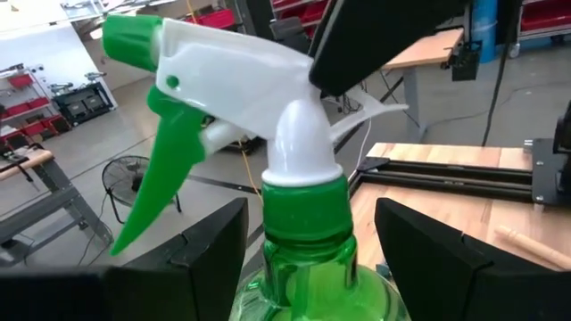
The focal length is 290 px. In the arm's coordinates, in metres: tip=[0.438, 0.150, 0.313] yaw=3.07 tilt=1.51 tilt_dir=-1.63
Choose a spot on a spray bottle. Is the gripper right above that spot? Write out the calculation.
Spray bottle: pixel (233, 77)
Where the gripper would land: (314, 213)
Gap right in the picture: about -0.012 m
Gap up in the picture: about -0.010 m, after correcting for the viewing angle (in raw pixels, the point is above the landing spot)
Picture right, in the arm's axes = (cos(yaw), sin(yaw)) = (cos(3.07), sin(3.07)) = (-0.997, 0.072)
Picture up, in the arm's axes = (-sin(yaw), cos(yaw)) = (-0.072, -0.997)
Move = gap right * picture right + gap up * picture up = -0.012 * (-0.997, 0.072) + (-0.010) * (-0.072, -0.997) = (0.013, 0.009) m
New position = tip + move = (0.438, 0.150) + (0.013, 0.009) = (0.451, 0.159) m
Length of the move = sqrt(0.013^2 + 0.009^2) = 0.016 m
Lined up (within 0.02 m)? 0.016 < 0.02, so yes
